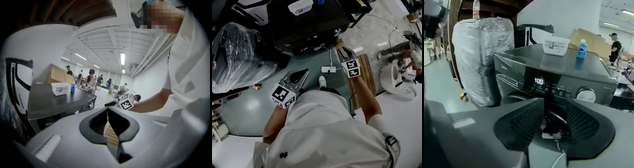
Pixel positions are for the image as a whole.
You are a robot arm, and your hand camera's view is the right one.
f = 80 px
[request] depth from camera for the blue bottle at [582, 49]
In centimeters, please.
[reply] Somewhere near 36.3 centimeters.
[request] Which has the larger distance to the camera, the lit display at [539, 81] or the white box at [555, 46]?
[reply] The more distant is the white box.
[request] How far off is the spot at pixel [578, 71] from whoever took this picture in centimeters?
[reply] It's about 26.1 centimeters away.
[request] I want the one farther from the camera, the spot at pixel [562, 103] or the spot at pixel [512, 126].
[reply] Looks like the spot at pixel [562, 103].
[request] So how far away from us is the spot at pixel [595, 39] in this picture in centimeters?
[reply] The spot at pixel [595, 39] sits about 68.5 centimeters away.
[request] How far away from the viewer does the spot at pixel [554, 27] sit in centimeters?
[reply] It's 129.3 centimeters away.
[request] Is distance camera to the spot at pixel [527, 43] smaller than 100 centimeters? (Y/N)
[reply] N
